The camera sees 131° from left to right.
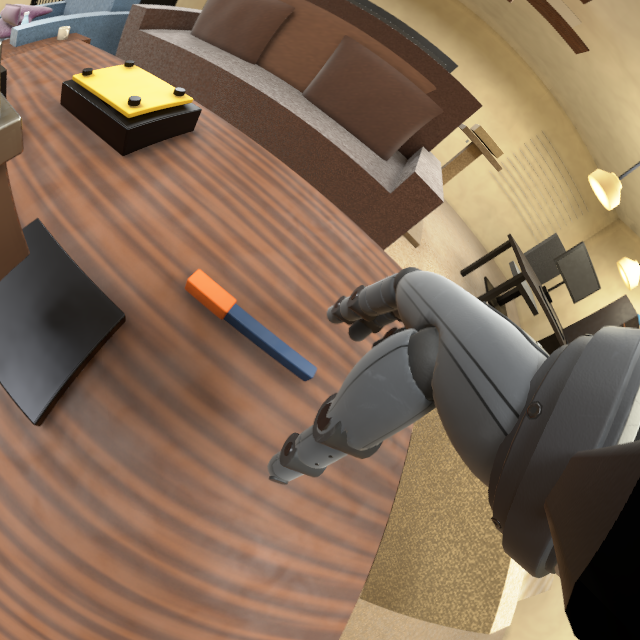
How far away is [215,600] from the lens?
121 mm

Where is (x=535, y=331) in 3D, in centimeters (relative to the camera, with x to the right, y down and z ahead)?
(353.7, 18.9, 363.0)

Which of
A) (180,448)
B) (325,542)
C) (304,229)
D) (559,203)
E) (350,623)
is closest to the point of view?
(180,448)

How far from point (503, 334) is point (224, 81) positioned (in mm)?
1499

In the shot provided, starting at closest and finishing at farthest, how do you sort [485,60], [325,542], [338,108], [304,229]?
[325,542], [304,229], [338,108], [485,60]

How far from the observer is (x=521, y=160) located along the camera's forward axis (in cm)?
321.2

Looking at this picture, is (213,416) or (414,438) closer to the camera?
(213,416)

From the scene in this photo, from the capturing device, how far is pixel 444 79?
1155 millimetres

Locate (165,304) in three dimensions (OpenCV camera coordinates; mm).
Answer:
(-129, -13, 208)

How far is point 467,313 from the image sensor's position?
7.7 centimetres

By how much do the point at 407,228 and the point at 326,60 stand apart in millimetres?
1025

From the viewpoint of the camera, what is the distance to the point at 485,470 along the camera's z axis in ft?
0.18

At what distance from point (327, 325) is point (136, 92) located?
1.283 ft

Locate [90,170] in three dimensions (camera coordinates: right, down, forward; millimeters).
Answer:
(-251, -164, 201)

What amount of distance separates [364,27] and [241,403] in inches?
84.00

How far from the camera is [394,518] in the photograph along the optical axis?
827mm

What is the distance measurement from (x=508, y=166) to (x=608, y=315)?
9.371ft

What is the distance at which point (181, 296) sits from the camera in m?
0.22

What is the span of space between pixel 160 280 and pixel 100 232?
81 millimetres

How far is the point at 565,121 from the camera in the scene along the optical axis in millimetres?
2356

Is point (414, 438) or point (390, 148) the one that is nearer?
point (414, 438)

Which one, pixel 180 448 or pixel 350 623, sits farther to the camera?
pixel 350 623

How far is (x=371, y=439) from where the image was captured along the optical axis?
0.10m
